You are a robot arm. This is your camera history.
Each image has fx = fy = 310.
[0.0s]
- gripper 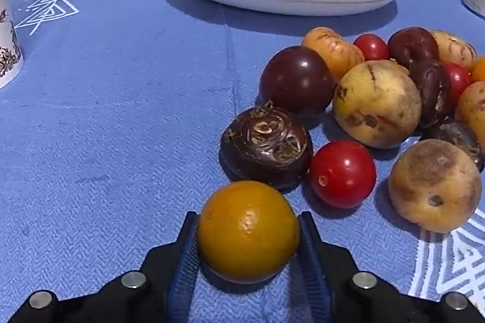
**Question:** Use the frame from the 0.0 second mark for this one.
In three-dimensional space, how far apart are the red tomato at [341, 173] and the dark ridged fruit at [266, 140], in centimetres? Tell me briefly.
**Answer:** About 3.6 centimetres, straight-line.

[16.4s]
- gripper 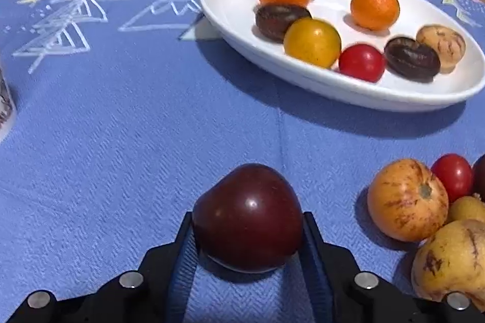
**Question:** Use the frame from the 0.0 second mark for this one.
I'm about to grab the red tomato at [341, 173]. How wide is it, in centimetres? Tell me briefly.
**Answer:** Close to 2.9 centimetres.

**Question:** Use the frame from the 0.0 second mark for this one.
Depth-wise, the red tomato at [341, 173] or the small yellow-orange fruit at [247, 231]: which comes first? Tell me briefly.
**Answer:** The small yellow-orange fruit, it seems.

